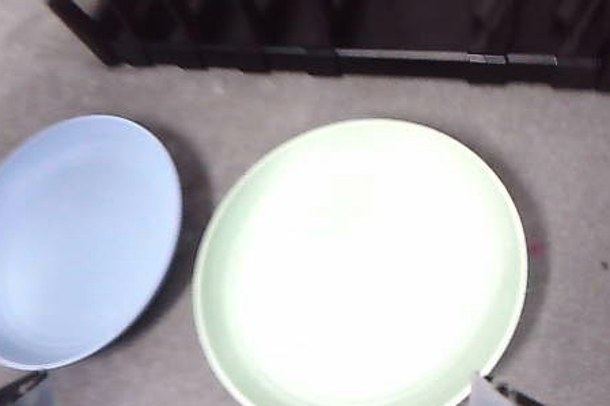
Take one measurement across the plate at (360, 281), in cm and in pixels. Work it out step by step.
Actual size ≈ 20.1 cm
Opposite edges: (239, 402), (481, 160)
Apparent size = sqrt((481 - 239)^2 + (402 - 160)^2) = 342 px
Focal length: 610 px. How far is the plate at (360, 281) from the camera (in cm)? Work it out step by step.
Distance = focal length * actual size / apparent size = 610 * 20.1 / 342 = 35.9 cm
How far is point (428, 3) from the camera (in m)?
0.42
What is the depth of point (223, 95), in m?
0.47
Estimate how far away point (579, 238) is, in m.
0.35
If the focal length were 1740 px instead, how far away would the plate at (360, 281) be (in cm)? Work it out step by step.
Distance = focal length * actual size / apparent size = 1740 * 20.1 / 342 = 102.3 cm
